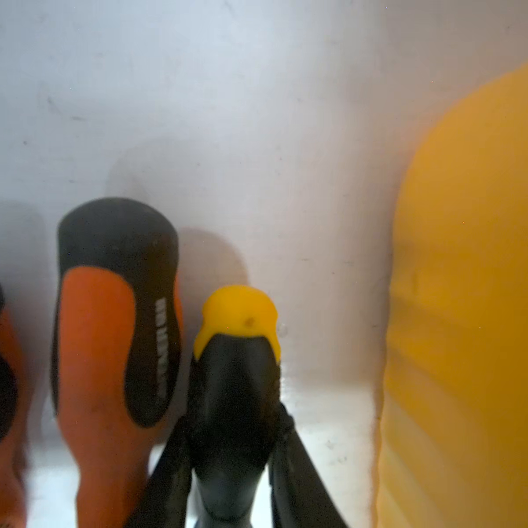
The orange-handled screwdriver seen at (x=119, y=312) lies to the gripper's left.
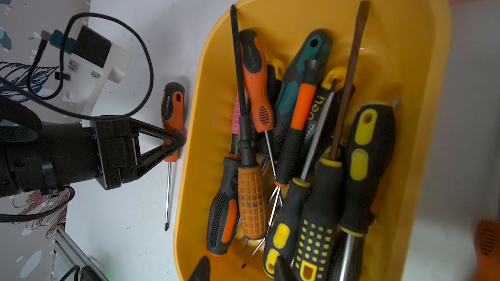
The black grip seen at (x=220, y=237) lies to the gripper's left.
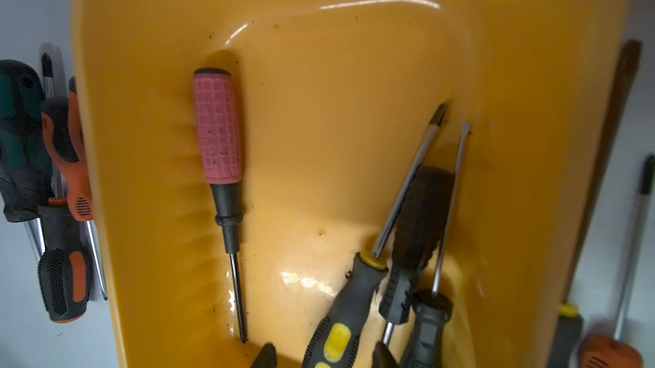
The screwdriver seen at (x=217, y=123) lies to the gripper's left.
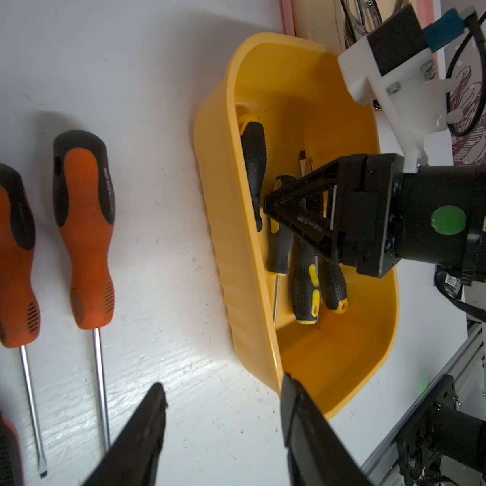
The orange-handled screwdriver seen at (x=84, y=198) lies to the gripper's left.
